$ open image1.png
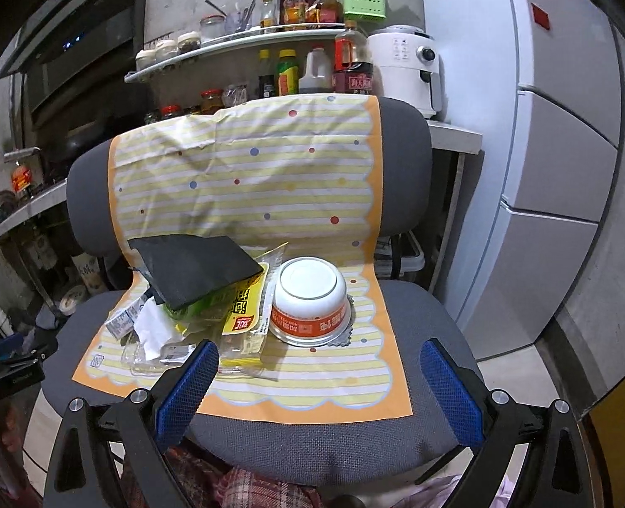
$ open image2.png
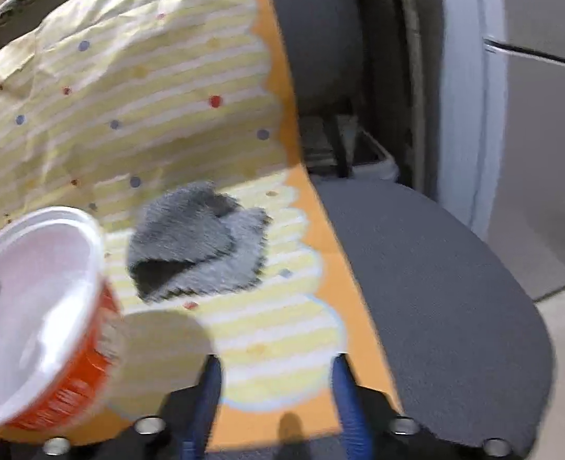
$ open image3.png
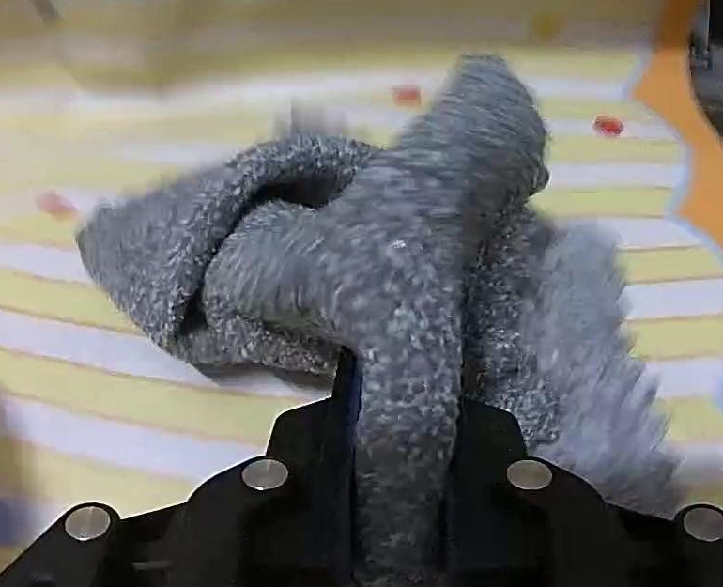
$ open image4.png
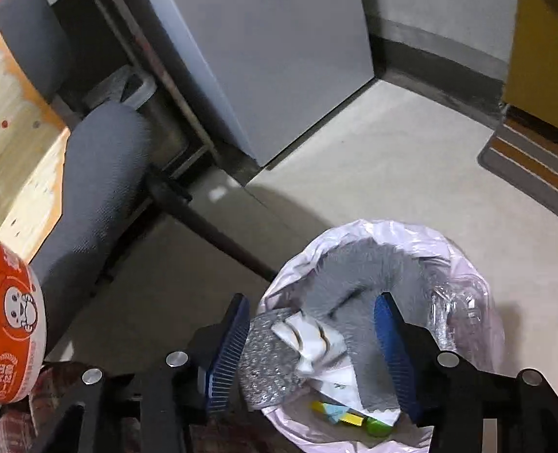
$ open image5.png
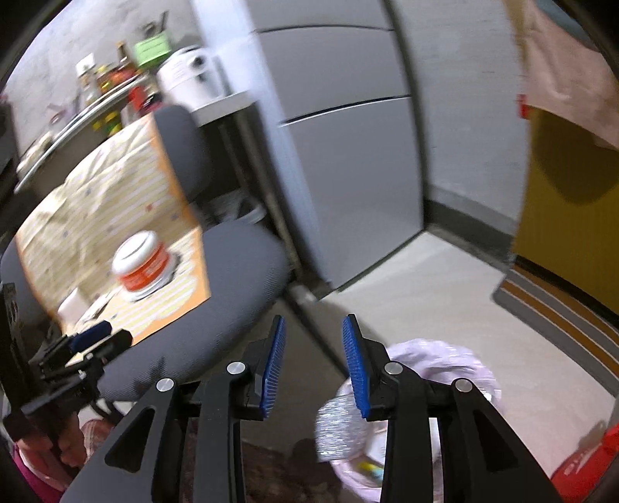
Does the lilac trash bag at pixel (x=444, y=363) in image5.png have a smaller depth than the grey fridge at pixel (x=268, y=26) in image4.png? Yes.
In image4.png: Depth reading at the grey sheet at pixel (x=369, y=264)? 13.4 inches.
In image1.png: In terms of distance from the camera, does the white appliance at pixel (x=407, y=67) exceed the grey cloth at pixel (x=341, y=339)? Yes.
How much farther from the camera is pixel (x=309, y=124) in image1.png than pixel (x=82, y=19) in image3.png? 8.2 inches.
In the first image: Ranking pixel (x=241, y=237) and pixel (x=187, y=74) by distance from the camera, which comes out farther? Pixel (x=187, y=74).
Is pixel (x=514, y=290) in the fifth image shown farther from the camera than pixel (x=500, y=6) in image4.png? Yes.
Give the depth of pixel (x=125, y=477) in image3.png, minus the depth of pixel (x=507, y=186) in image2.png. -11.7 inches.
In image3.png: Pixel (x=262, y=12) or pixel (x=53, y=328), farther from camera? Pixel (x=262, y=12).
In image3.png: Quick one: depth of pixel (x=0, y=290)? 6.5 inches.
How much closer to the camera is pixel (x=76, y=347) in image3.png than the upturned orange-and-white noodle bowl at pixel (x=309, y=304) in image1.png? 7.5 inches.
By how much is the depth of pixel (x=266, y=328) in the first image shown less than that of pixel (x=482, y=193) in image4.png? 10.8 inches.
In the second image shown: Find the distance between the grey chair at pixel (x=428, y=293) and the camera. 8.0 inches.
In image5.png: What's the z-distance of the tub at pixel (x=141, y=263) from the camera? 13.8 inches.
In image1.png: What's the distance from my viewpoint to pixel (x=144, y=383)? 11.5 inches.
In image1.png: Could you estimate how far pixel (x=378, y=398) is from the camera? 11.3 inches.
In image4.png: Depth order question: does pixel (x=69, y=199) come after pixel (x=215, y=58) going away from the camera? No.
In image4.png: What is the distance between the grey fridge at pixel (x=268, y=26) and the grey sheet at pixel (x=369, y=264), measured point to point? 22.1 inches.
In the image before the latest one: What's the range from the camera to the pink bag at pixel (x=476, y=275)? 10.3 inches.
